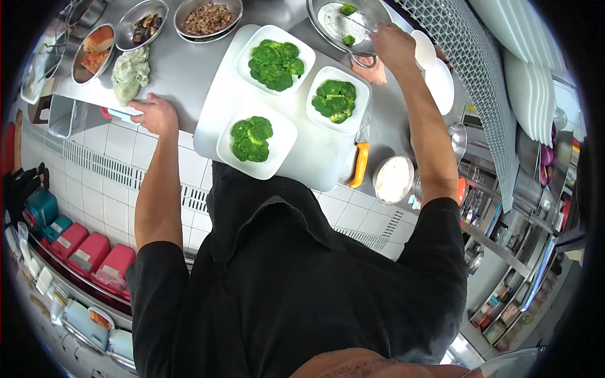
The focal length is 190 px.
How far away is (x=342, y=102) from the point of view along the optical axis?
405mm

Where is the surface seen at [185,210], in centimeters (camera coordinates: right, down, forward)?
(-86.0, 17.5, 130.9)

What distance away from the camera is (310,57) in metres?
0.364

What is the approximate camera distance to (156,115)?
0.332m

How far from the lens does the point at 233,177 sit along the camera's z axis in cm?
44.7

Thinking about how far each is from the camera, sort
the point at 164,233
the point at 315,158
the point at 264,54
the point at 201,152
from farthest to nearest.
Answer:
1. the point at 315,158
2. the point at 201,152
3. the point at 264,54
4. the point at 164,233

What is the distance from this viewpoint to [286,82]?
375 mm

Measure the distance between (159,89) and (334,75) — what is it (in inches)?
17.32

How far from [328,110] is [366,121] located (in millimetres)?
164

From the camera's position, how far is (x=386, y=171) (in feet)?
1.786

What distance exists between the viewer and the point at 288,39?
1.109 ft

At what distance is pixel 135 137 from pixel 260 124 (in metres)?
1.250

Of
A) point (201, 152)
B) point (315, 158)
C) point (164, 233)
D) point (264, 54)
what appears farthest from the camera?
point (315, 158)

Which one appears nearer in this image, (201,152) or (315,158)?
(201,152)

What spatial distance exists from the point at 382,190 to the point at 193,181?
1236 mm

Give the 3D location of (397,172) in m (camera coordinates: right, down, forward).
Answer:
(0.319, -0.046, 0.555)

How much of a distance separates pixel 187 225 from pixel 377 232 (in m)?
1.946

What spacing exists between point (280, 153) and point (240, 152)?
0.301 ft

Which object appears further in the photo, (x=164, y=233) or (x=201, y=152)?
(x=201, y=152)

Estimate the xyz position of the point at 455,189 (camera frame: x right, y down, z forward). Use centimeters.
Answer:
(26.6, 0.4, 24.4)

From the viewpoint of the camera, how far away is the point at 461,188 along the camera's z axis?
597mm

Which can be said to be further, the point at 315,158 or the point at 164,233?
the point at 315,158

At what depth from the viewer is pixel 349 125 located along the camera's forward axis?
449 millimetres
